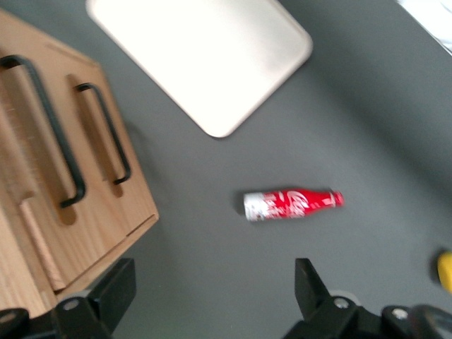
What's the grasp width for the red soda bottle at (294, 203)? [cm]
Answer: 5.5 cm
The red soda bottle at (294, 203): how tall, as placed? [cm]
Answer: 4.8 cm
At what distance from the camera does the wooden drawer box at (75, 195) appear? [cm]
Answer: 29.8 cm
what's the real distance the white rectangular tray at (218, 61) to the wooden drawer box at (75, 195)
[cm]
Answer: 37.4 cm
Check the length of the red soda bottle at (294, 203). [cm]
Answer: 19.2 cm
